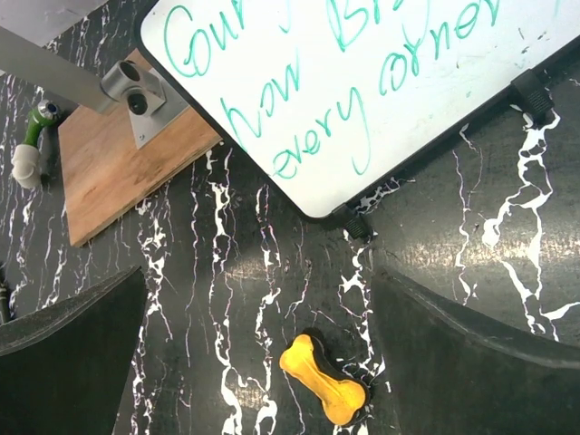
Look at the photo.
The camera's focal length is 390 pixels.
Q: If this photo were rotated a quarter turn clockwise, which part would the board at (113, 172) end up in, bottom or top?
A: top
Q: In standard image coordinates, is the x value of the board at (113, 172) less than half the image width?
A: yes
